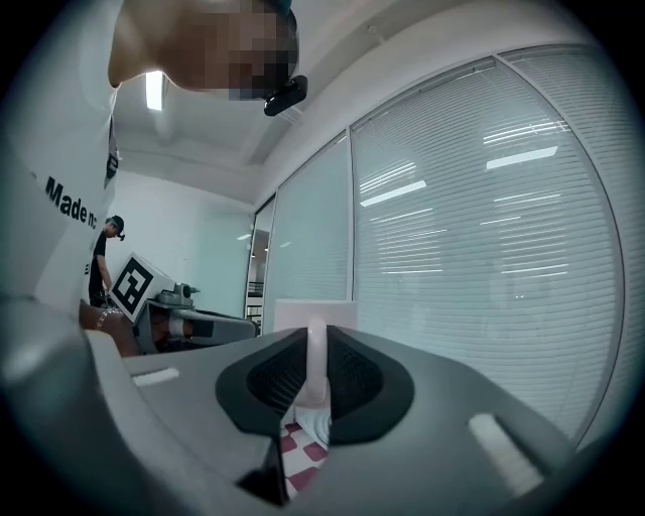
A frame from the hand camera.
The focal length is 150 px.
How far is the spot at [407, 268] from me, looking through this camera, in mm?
593 millimeters

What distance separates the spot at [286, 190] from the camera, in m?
1.74 meters

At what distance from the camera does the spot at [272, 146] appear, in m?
2.61 meters

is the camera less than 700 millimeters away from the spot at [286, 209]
no

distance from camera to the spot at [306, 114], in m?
1.70 meters

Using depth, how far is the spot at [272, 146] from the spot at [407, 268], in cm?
331 centimeters

